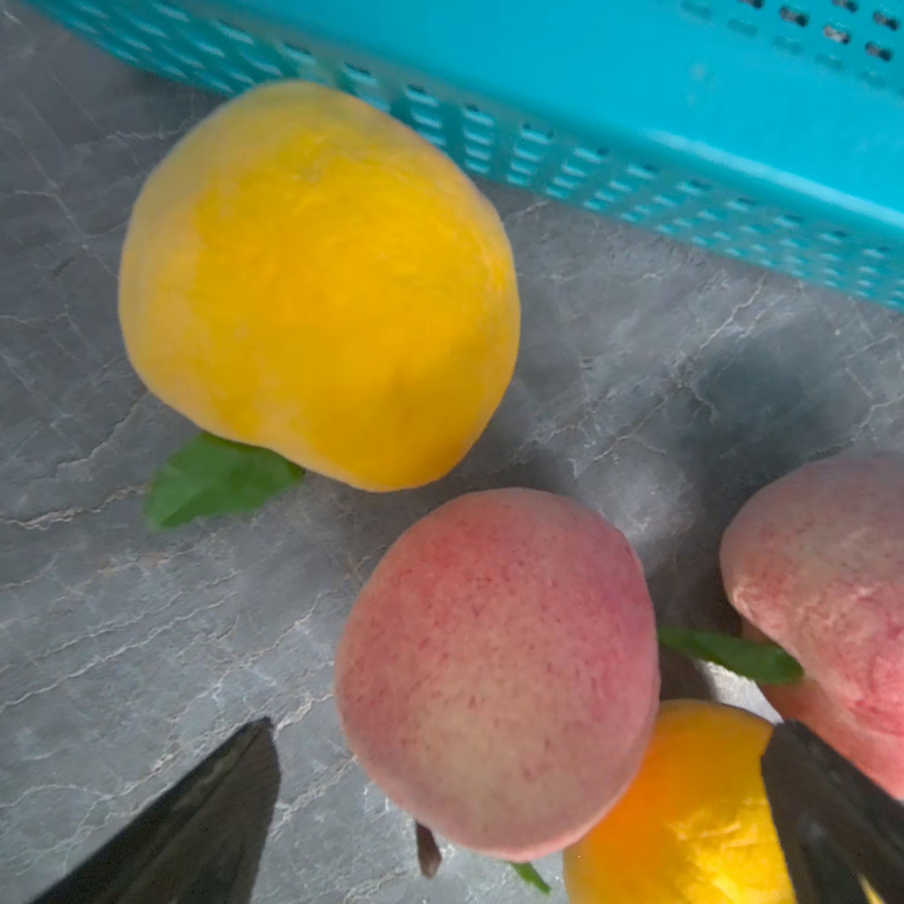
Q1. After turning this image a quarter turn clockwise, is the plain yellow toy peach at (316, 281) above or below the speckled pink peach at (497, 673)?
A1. Above

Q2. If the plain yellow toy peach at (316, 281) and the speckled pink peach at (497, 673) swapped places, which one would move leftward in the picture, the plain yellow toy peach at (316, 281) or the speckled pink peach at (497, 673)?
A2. The speckled pink peach

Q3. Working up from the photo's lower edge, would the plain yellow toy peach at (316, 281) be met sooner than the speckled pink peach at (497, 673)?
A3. No

